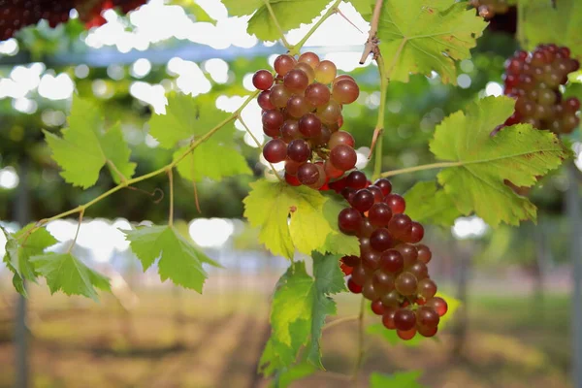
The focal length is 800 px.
depth order the spot at pixel (540, 93) vs the green grape leaf located at (493, 160) - farther: The spot at pixel (540, 93)
the spot at pixel (524, 74) vs the dark red grape bunch located at (389, 258) nearer: The dark red grape bunch located at (389, 258)
the vine stem located at (145, 176) distance from lens: 0.650 metres
the green stem located at (421, 168) observed depth: 0.666 metres
depth at the spot at pixel (328, 286): 0.588 metres
direct distance the green stem located at (421, 168)–the dark red grape bunch located at (389, 258): 0.085 metres
